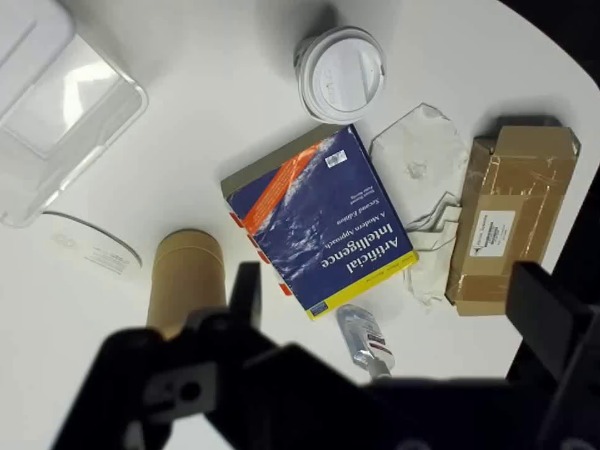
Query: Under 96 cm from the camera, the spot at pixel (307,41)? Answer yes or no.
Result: Yes.
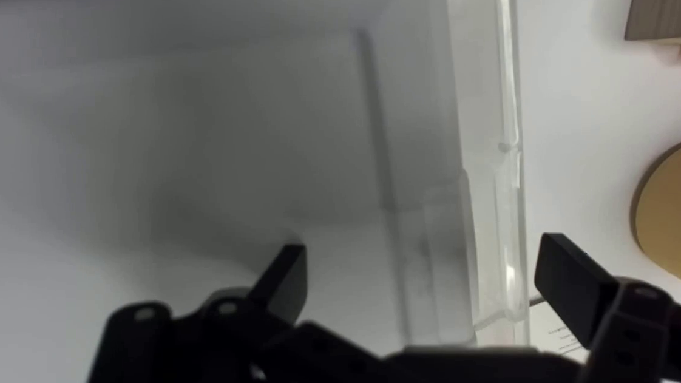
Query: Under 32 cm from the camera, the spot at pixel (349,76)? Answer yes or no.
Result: Yes.
